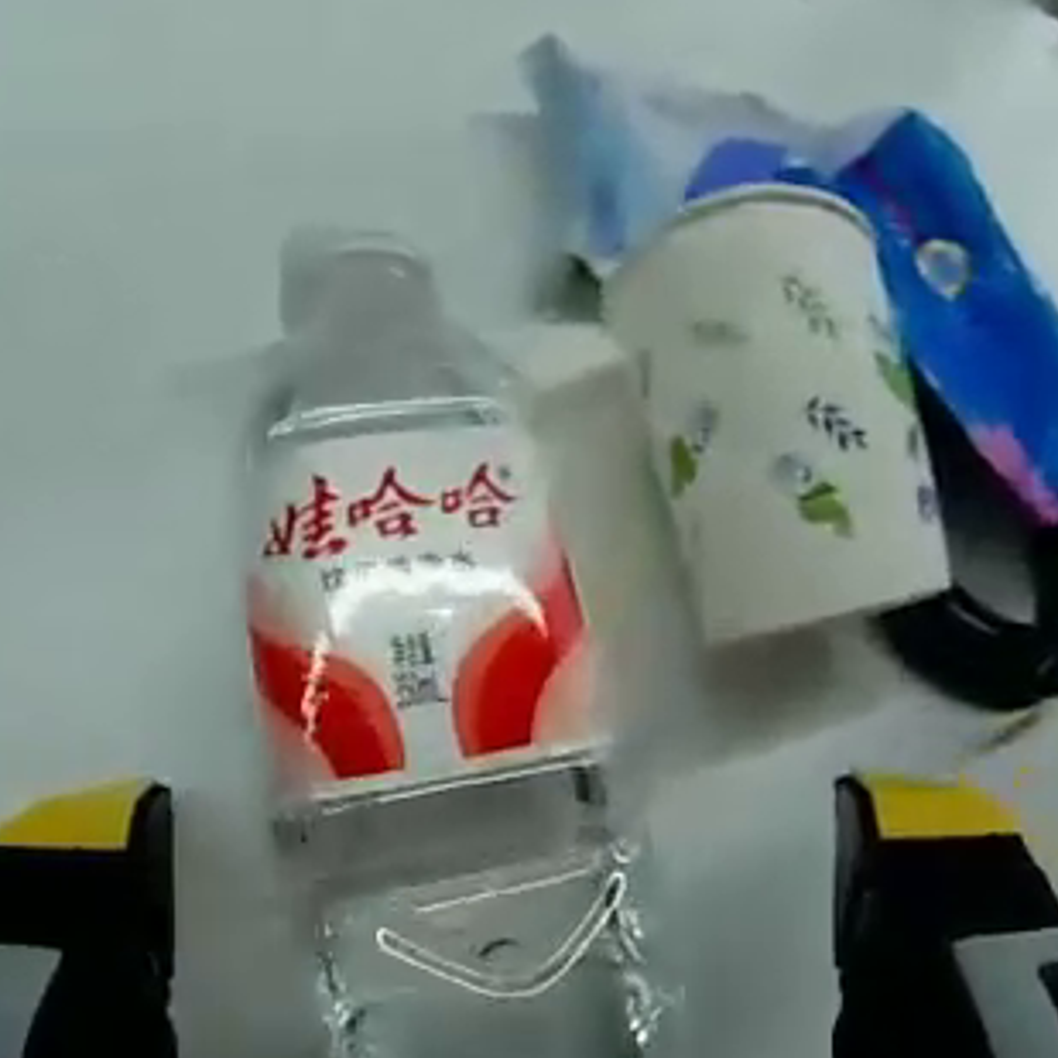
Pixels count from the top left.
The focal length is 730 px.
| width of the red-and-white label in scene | 4 cm |
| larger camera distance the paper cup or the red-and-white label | The paper cup |
